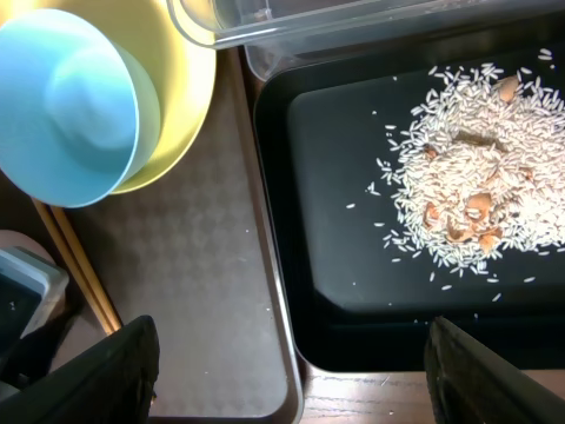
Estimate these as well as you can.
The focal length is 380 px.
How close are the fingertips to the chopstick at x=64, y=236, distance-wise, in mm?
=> 290
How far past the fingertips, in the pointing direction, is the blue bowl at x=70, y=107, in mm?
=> 218
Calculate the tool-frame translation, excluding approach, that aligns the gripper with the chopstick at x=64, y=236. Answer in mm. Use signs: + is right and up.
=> (-188, -80)
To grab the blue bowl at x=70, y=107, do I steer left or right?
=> left
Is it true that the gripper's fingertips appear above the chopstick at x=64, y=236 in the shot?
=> no
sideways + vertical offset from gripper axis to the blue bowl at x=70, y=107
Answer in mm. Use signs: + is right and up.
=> (-164, 23)
